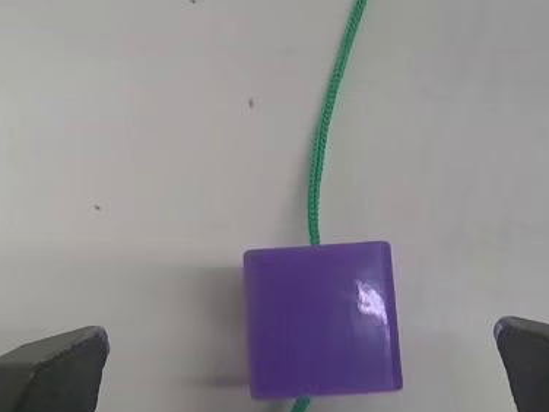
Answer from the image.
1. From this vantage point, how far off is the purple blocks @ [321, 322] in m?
0.101 meters
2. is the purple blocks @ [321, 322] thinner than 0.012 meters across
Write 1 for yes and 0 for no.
0
